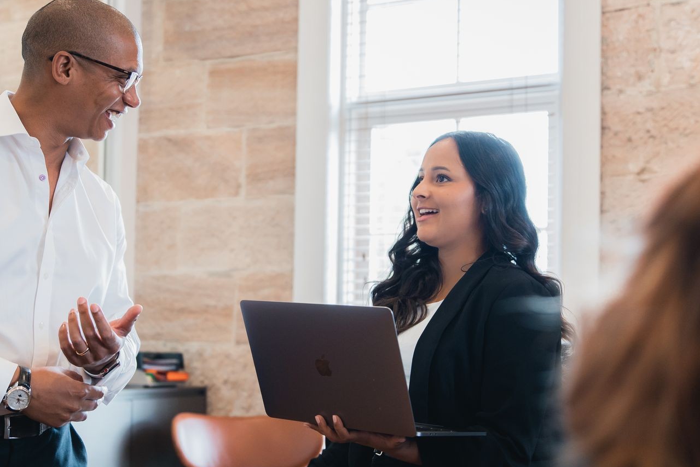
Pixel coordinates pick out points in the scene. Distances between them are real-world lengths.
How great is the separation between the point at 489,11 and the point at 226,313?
1.63 metres

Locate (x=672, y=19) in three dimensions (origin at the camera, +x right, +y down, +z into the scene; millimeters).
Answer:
(1110, -736, 3168)

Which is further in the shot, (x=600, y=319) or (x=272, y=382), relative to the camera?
(x=272, y=382)

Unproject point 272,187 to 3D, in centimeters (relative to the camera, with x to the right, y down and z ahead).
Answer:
(-32, -19, 370)

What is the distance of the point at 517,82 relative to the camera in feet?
11.5

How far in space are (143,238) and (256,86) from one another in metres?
0.84

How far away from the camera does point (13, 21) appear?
3459mm

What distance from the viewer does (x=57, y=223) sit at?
1899 millimetres

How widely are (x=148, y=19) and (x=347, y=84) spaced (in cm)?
98

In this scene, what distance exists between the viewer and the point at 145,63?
156 inches

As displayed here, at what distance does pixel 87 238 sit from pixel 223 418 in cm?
154

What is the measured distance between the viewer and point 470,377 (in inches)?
73.7

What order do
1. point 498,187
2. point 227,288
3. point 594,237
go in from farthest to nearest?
point 227,288, point 594,237, point 498,187

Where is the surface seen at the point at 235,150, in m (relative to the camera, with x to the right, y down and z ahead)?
(-0.49, -0.36, 3.77)

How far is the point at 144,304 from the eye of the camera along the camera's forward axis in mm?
3853

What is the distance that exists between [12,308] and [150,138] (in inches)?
88.2

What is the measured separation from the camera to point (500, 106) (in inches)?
139

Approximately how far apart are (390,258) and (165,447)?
155cm

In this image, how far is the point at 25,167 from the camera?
1.87m

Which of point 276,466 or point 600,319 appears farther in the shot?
point 276,466

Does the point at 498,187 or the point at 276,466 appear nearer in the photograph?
the point at 498,187

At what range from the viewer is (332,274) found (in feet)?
12.0

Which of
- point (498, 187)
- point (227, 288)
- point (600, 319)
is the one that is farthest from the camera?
point (227, 288)
